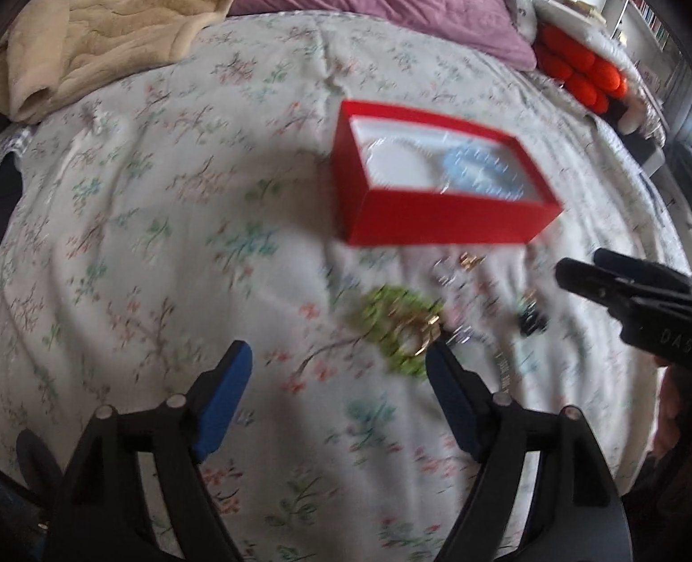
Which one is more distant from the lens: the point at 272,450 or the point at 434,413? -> point at 434,413
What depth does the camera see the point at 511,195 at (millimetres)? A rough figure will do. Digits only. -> 184
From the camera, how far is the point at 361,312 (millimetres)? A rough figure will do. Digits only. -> 163
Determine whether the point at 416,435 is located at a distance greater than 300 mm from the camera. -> no
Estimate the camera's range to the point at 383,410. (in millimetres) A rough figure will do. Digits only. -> 140
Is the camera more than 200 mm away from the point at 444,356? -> no
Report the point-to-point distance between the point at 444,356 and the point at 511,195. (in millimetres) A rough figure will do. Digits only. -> 162
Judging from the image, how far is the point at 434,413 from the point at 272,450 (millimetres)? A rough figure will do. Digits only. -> 94
